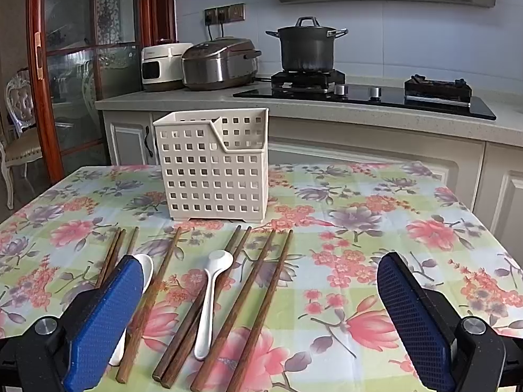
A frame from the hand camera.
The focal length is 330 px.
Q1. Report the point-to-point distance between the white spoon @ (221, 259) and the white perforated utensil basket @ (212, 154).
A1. 14.7 cm.

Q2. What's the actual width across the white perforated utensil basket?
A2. 14.7 cm.

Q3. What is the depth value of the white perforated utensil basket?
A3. 42.7 cm.

